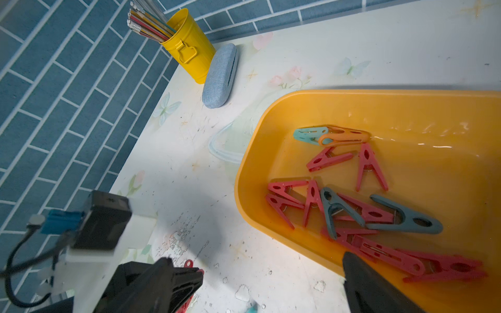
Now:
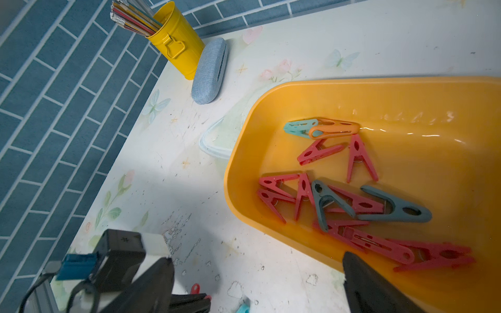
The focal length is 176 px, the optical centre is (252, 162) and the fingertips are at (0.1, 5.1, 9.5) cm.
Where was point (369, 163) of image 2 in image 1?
[379, 172]
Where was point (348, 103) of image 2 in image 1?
[358, 112]
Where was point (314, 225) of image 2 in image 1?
[322, 232]
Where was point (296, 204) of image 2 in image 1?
[304, 211]
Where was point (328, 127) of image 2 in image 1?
[338, 135]
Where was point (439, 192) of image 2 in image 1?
[450, 204]
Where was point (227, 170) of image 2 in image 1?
[238, 174]
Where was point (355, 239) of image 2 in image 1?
[364, 248]
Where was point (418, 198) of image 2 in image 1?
[429, 209]
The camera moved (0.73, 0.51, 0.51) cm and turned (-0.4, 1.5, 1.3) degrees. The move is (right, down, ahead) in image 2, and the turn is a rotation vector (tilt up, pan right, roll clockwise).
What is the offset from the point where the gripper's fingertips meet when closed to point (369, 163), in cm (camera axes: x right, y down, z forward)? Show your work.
Same point in image 1: (379, 172)
Lens distortion: small
Without the rotation = (379, 172) rotated by (0.4, -1.5, -1.3) degrees = (372, 168)
Disparity in y = 168 - 163 = 5 px, too small to triangulate
Depth by eye ≈ 19.9 cm
Right of the camera = (x - centre x) · depth / focal length = (369 - 252) · 19.9 / 176 = 13.2 cm
Down from the camera = (y - centre y) · depth / focal length = (163 - 162) · 19.9 / 176 = 0.1 cm
From the fingertips = (right, down, depth) - fingertips = (13.2, 0.1, 19.9) - (0.1, 5.1, 9.5) = (13.1, -5.0, 10.4) cm
If I closed now, would that point be between the fingertips? no
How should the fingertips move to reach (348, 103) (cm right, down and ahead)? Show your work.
Same point in image 1: (358, 112)
Lens distortion: small
Without the rotation = (358, 112) rotated by (0.4, -1.5, -1.3) degrees = (351, 109)
Disparity in y = 109 - 103 = 6 px, too small to triangulate
Depth by eye ≈ 20.4 cm
Right of the camera ≈ 11.1 cm
Down from the camera ≈ -6.4 cm
From the fingertips = (right, down, depth) - fingertips = (11.1, -6.4, 20.4) - (0.1, 5.1, 9.5) = (11.0, -11.5, 10.9) cm
If I closed now, would that point be between the fingertips? no
